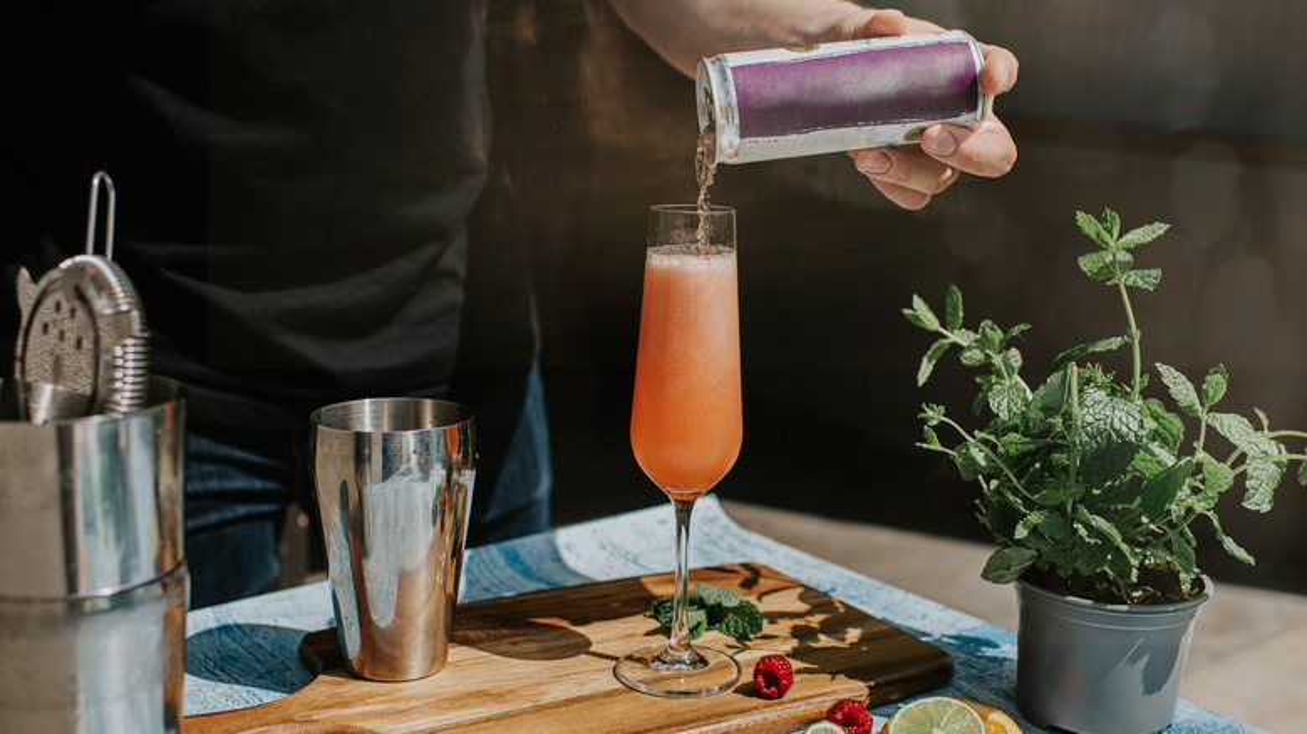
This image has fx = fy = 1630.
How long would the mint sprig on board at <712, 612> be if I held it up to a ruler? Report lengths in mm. 62 millimetres
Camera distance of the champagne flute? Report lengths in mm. 874 millimetres
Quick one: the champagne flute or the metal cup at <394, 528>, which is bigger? The champagne flute
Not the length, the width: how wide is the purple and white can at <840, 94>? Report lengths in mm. 52 millimetres
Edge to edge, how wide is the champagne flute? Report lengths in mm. 58 millimetres
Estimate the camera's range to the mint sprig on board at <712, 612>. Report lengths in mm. 918 millimetres
